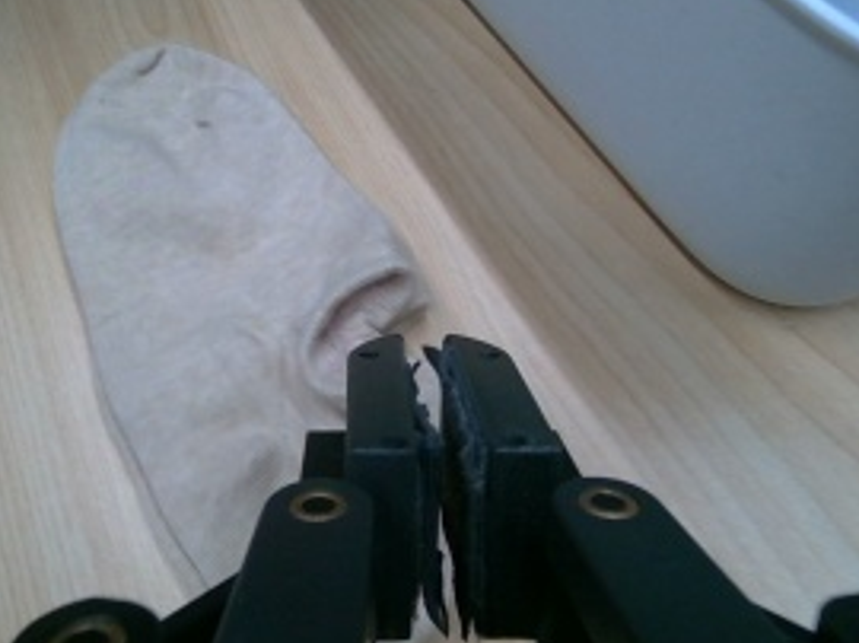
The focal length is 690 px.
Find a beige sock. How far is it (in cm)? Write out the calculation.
Pixel: (240, 265)
Edges: (93, 353), (389, 227)
Apparent size = √((389 − 93)² + (353 − 227)²) = 322 px
True size ≈ 8.6 cm
Depth = focal length × true size / apparent size = 690 × 8.6 / 322 = 18.4 cm
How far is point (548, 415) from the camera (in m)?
0.166
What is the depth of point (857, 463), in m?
0.155
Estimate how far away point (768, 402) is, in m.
0.162
